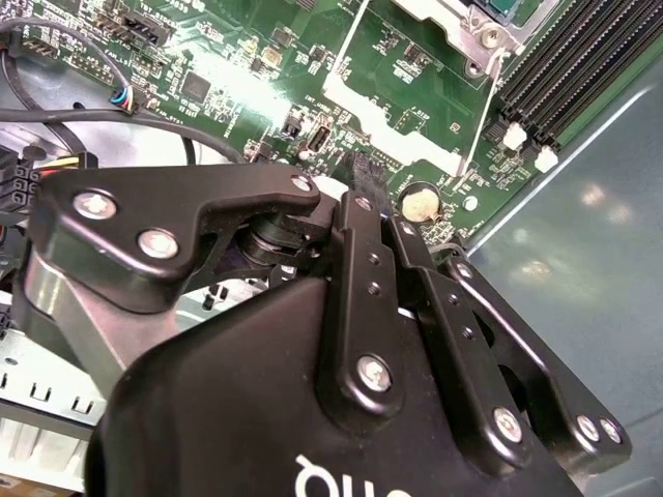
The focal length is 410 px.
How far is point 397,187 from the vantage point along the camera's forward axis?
8.59 inches

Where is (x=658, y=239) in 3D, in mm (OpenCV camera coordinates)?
(135, -3, 166)

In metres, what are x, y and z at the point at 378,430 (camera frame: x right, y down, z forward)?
(0.008, 0.030, 0.066)

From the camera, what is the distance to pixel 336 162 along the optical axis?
209 millimetres

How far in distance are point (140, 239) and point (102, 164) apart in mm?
188

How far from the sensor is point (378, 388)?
66 millimetres

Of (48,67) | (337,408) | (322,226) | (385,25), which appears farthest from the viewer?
(48,67)

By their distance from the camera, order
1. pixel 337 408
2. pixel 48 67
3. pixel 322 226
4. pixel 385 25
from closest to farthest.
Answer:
1. pixel 337 408
2. pixel 322 226
3. pixel 385 25
4. pixel 48 67

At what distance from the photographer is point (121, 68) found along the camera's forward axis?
0.602ft

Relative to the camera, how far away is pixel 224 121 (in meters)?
0.198

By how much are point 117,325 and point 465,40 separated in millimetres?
165

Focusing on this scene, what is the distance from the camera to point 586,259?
0.179 m

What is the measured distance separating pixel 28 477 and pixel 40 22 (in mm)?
589

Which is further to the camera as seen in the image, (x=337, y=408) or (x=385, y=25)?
(x=385, y=25)

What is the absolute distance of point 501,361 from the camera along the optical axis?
0.110 m

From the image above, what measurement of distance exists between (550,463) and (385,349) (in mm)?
41

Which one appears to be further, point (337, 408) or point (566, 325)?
point (566, 325)

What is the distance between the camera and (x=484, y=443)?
68 mm

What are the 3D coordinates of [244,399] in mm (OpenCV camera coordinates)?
(-12, 22, 60)

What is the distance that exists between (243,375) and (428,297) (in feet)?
0.172

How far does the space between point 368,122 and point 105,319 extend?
15.7 centimetres

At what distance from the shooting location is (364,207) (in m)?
0.128
